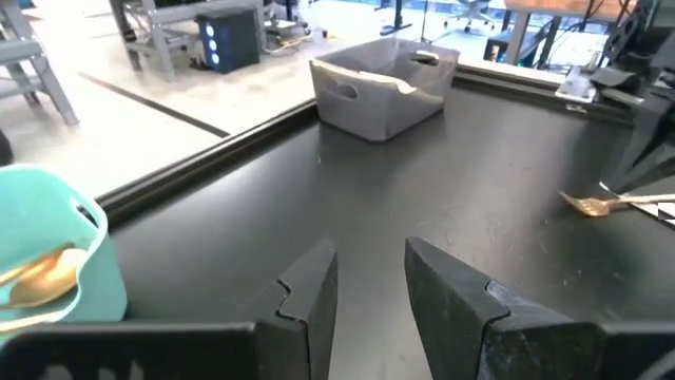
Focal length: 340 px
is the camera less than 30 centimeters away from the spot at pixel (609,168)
no
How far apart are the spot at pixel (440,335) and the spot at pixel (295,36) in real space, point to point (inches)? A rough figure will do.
169 inches or so.
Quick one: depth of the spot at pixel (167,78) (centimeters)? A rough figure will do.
307 centimeters.
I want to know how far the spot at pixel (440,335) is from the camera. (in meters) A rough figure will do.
0.08 meters or so.
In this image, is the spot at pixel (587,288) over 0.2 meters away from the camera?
yes
